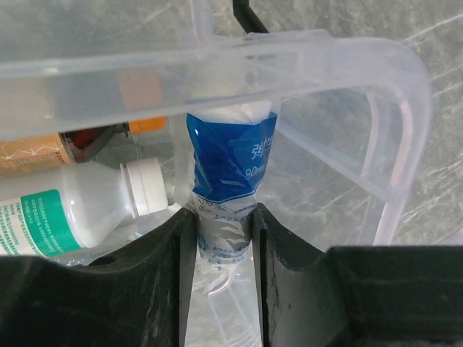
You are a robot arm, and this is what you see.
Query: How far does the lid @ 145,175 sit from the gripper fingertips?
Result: ~1.8 in
